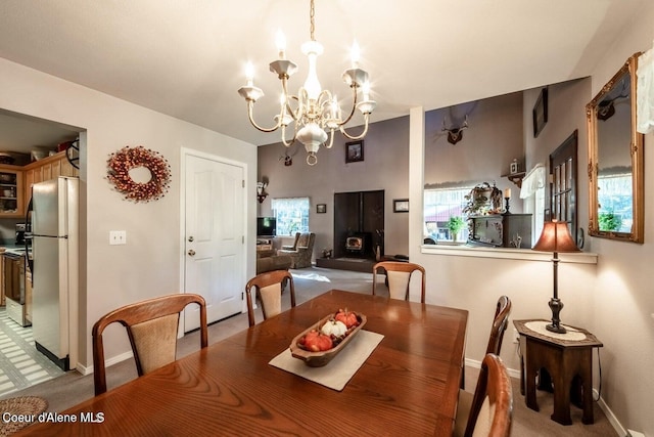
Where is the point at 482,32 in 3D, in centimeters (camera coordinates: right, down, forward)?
(91, -109, 159)

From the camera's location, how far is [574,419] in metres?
1.76

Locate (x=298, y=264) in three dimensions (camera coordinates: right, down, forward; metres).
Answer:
(-0.77, 1.26, 7.49)

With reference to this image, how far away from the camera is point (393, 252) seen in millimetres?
7004

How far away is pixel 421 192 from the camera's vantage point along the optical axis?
2.63m

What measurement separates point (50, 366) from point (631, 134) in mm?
4544

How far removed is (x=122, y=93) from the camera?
2344 mm

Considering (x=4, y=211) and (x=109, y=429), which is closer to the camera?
(x=109, y=429)

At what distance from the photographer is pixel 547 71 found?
6.53ft

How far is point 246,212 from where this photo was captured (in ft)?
12.3

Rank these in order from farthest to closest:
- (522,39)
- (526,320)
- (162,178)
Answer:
(162,178)
(526,320)
(522,39)

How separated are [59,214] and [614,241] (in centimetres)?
409

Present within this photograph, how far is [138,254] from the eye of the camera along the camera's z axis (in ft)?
8.49

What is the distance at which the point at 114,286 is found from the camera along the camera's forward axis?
2.42 m

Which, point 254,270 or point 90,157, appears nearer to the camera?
point 90,157

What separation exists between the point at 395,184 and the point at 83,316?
6278 mm

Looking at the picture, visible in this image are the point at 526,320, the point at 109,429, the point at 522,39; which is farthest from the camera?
the point at 526,320

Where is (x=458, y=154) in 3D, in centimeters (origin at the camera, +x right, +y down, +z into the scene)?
(300, -147, 623)

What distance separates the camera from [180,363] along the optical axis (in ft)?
3.54

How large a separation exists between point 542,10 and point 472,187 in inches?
199

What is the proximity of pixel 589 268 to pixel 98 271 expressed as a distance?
3881 millimetres

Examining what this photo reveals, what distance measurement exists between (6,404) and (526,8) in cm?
404

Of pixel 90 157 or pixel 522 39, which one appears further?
pixel 90 157
